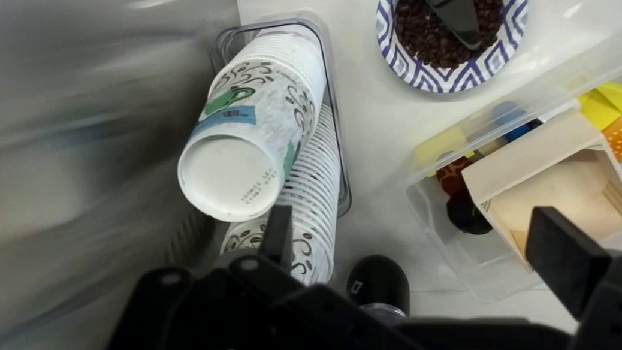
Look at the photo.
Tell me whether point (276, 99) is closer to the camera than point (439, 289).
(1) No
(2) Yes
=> (2)
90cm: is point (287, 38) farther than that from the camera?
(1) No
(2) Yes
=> (1)
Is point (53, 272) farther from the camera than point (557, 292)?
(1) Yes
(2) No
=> (1)
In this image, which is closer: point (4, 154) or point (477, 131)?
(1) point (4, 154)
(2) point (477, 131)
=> (1)
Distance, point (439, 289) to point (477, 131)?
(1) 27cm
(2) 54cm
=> (1)
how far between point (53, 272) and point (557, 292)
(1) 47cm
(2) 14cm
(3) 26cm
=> (3)
